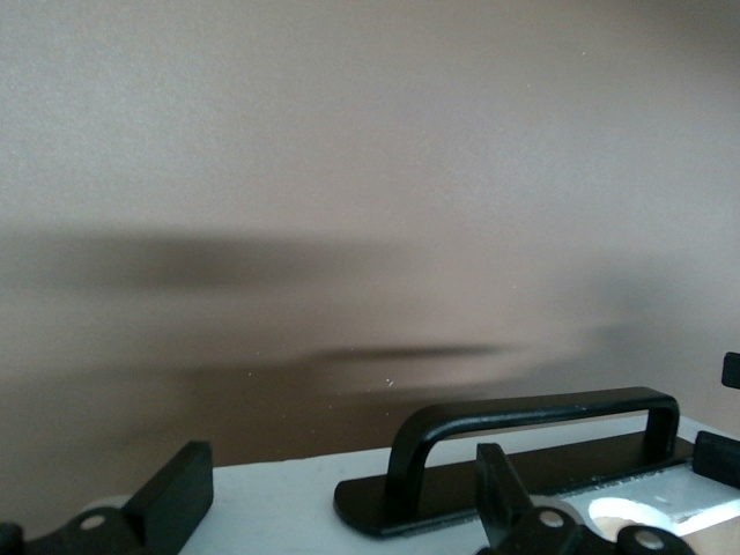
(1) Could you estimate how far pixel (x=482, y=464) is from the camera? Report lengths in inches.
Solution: ~5.4 in
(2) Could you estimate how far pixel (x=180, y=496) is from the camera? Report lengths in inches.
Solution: ~5.0 in
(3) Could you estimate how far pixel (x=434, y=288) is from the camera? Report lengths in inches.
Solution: ~12.1 in
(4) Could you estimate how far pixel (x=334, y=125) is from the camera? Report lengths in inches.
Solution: ~10.2 in
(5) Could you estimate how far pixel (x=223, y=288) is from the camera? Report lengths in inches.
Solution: ~9.6 in
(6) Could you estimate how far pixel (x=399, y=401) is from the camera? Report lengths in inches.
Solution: ~12.2 in
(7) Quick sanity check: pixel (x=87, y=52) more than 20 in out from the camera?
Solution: no
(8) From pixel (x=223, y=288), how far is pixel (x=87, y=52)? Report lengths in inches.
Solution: ~4.9 in
